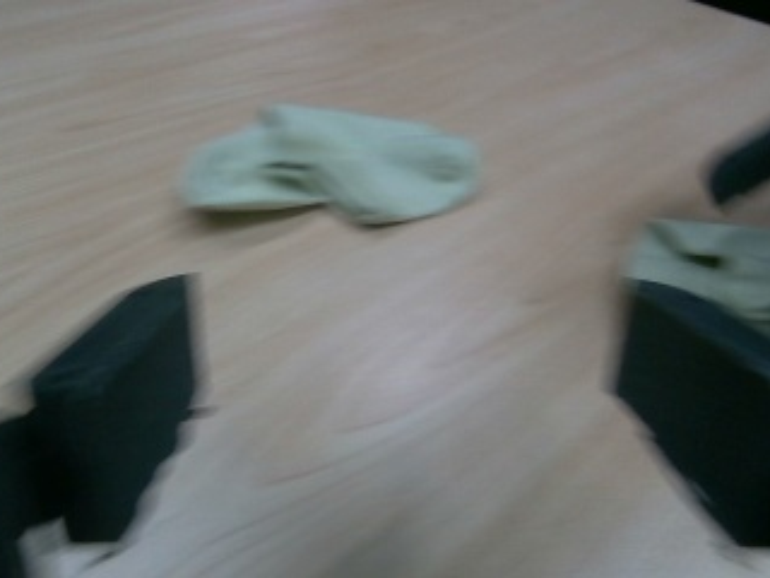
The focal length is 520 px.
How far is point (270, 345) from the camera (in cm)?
18.3
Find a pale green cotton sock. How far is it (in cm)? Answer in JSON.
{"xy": [391, 172], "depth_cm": 24.9}
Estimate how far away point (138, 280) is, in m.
0.201
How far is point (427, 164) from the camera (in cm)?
24.9
